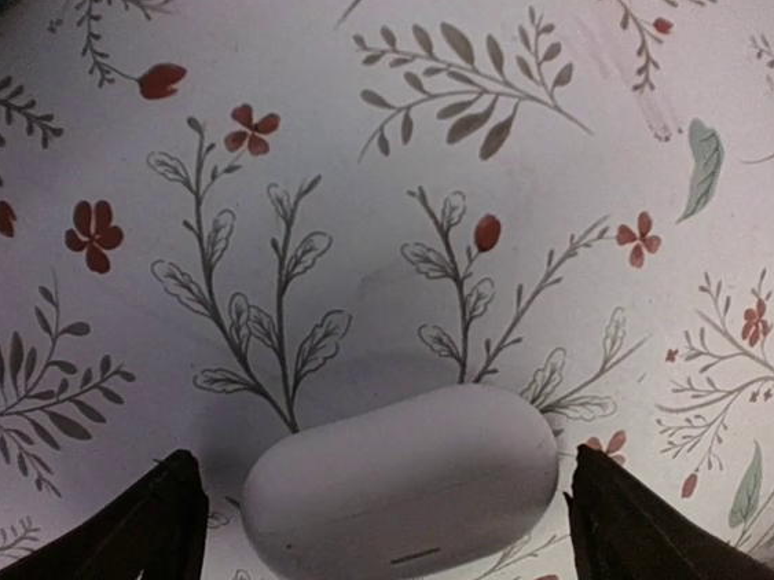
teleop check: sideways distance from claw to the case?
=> 0.3cm to the right
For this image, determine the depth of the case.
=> roughly 8.1cm
